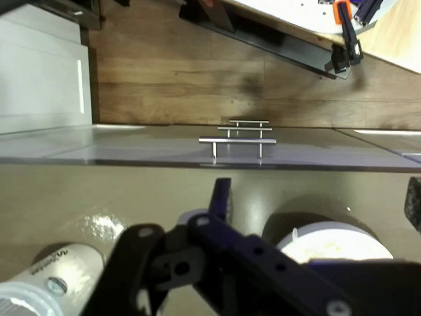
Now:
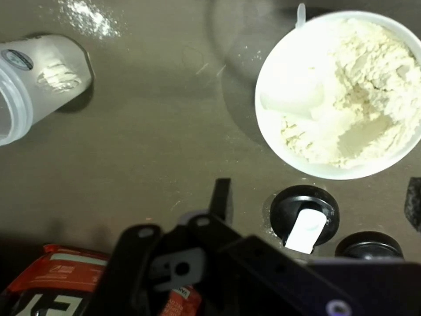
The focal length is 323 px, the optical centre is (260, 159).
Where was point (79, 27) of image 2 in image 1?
[100, 236]
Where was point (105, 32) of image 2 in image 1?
hidden
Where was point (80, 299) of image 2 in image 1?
out of view
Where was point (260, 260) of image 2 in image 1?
on the gripper
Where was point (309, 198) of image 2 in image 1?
out of view
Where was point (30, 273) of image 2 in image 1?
out of view
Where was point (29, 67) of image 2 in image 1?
[64, 291]
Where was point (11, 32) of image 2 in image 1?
[35, 243]
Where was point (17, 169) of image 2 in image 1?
out of view
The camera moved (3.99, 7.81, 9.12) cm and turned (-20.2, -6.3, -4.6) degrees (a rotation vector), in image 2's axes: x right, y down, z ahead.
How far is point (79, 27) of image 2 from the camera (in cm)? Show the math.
Match in image 1: (100, 236)
Lens distortion: small
With the camera's turn undone = (100, 236) rotated by (20.2, 6.3, 4.6) degrees = (143, 109)
Parallax in y = 109 - 27 = 82 px
Pixels from centre = 109 - 159 = -50 px
Depth = (focal length * move down - pixels from centre * move ahead) / parallax = (323 * 7.81 - (-50) * 9.12) / 82 = (2522.63 - (-456)) / 82 = 2978.63 / 82 = 36.3 cm
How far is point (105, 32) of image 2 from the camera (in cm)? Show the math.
Match in image 1: hidden, so can't triangulate
Estimated depth ~ 36.6 cm
